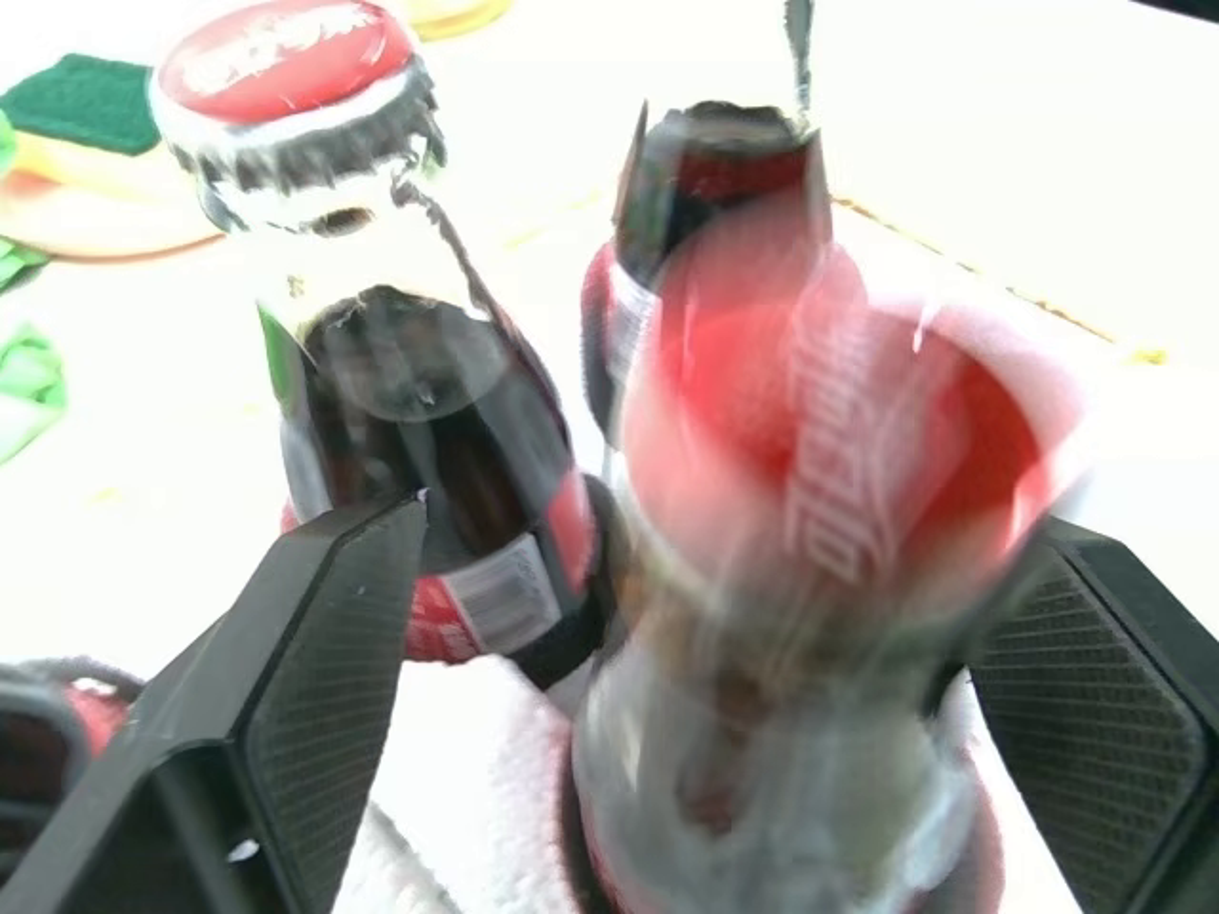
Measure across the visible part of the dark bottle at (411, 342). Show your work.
Real size ~ 3.6 cm
Endpoints: (274, 389), (503, 311)
Size in pixels = sqrt((503 - 274)**2 + (389 - 311)**2) = 242 px
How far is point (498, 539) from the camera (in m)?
0.131
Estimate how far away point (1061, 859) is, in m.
0.074
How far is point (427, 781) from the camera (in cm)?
12.4
